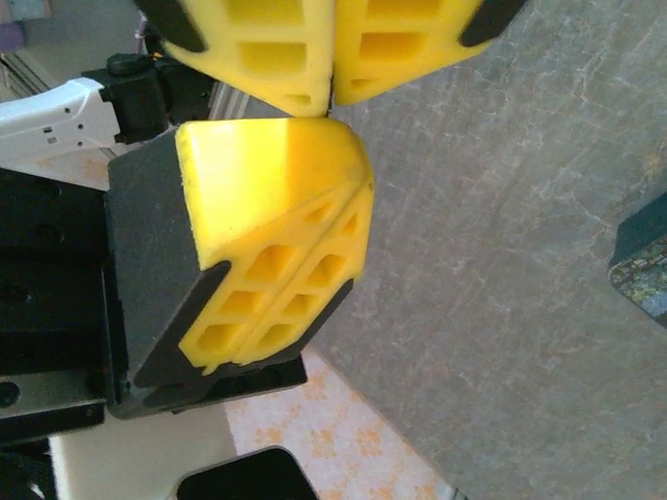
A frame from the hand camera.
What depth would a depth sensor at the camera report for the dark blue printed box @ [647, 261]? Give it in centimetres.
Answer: 29.0
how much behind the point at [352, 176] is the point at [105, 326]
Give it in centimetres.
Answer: 2.5
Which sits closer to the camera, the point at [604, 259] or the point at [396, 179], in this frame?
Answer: point at [604, 259]
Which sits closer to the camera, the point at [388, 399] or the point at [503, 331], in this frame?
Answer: point at [503, 331]
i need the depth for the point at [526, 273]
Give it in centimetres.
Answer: 43.1
